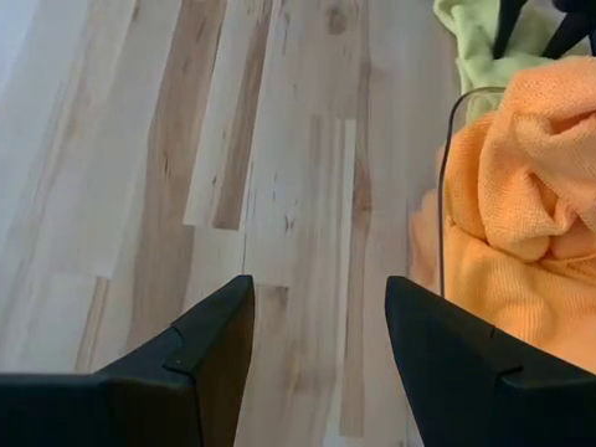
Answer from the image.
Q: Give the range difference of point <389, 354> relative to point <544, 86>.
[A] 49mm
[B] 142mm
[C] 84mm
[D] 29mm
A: C
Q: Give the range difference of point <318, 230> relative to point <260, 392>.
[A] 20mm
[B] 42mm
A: B
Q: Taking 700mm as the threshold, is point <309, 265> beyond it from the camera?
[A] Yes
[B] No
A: B
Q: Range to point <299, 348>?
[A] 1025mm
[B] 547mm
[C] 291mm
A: C
